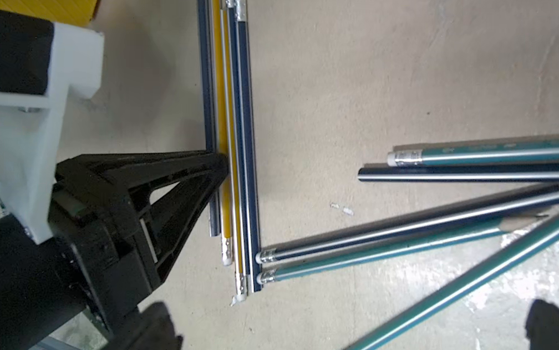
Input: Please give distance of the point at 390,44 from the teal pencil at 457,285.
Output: 11.5 cm.
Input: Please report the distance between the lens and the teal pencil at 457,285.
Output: 17.6 cm.
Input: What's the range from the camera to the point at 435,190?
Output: 17.6 cm.
